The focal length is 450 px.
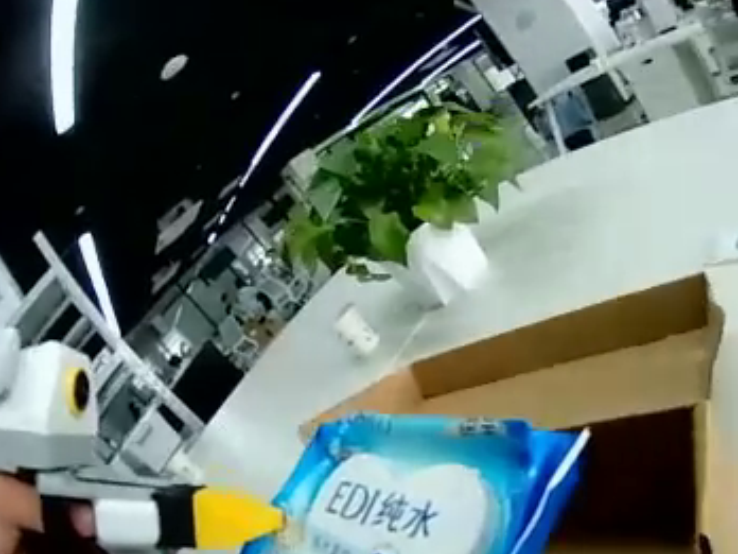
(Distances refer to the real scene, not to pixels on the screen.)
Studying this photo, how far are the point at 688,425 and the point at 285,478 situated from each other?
1.944 feet

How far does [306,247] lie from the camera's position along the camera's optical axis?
676 millimetres

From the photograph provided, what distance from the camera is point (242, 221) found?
639.2cm

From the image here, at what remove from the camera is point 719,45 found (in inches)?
74.37

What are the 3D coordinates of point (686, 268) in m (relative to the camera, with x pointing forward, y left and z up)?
(0.349, -0.295, 0.020)

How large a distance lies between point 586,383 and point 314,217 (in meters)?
0.511

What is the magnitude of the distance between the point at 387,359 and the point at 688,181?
0.520m

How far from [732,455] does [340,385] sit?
25.22 inches

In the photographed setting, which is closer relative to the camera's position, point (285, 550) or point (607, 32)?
point (285, 550)

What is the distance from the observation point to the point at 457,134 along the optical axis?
2.021 feet

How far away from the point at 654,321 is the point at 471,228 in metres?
0.715

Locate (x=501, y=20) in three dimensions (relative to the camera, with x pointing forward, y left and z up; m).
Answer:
(4.727, -1.332, 3.240)

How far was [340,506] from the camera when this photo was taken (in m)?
0.165

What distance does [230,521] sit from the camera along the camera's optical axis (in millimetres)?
182

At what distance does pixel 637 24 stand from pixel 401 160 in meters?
5.024

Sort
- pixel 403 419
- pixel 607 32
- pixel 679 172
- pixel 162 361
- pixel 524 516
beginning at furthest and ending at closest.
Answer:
pixel 162 361 → pixel 607 32 → pixel 679 172 → pixel 403 419 → pixel 524 516

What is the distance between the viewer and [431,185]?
23.90 inches

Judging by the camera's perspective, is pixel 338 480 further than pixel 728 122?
No

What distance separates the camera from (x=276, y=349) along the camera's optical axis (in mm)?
1541

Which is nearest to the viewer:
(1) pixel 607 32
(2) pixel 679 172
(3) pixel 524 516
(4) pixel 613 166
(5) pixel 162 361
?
(3) pixel 524 516

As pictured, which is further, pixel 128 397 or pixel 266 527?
pixel 128 397

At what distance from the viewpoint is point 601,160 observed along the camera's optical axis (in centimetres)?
80.3

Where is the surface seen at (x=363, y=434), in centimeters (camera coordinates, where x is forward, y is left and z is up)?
(19.3, 0.4, -6.9)
